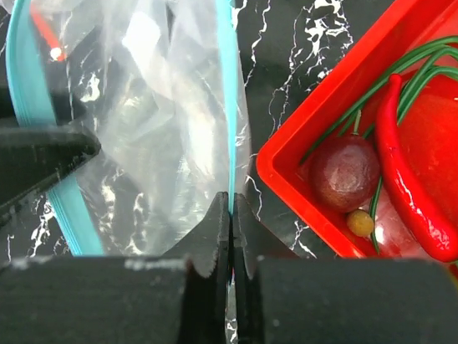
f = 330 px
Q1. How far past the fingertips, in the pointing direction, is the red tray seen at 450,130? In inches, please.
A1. 4.9 inches

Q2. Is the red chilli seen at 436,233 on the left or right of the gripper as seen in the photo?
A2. right

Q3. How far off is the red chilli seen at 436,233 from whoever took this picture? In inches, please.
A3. 10.1 inches

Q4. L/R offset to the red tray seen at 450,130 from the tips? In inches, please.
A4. right: 7.6 inches

